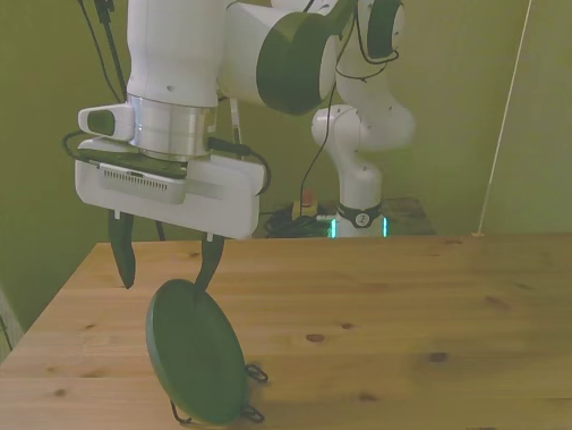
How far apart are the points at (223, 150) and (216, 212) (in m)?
0.063
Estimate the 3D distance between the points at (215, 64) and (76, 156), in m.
0.175
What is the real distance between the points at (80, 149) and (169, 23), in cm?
16.2
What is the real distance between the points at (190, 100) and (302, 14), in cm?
14.0
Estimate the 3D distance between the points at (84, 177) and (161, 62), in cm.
15.9
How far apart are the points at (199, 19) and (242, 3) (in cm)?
9.5
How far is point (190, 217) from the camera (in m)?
0.460
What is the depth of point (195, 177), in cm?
44.5
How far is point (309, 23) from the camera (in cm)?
41.6
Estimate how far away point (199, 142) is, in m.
0.426
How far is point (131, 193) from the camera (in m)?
0.463
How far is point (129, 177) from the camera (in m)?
0.457
